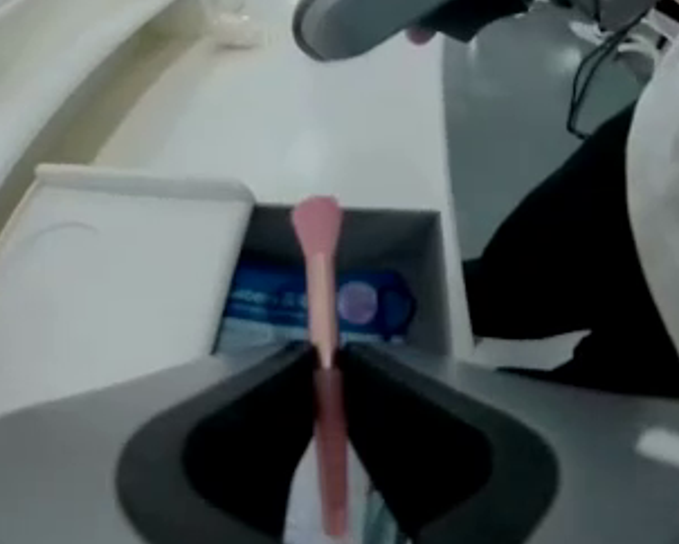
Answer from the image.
Q: What's the depth to the thin pink brush @ <320, 264>? Reply in plain English.
A: The scene depth at the thin pink brush @ <320, 264> is 13.5cm.
Q: Estimate, in the real 3D scene, the distance from the open drawer @ <430, 273> to the thin pink brush @ <320, 264>. Reply in plain English.
A: A string stretched from the open drawer @ <430, 273> to the thin pink brush @ <320, 264> would measure 6.5cm.
Q: Which of these two is further from the camera: the surface at <338, 43>, the open drawer @ <430, 273>? Reply in plain English.
A: Ranking the surface at <338, 43> and the open drawer @ <430, 273> by depth, the farther comes out as the open drawer @ <430, 273>.
Q: How far does the surface at <91, 383> lie from the point of view of this shot? Reply in plain English.
A: The scene depth at the surface at <91, 383> is 11.9cm.
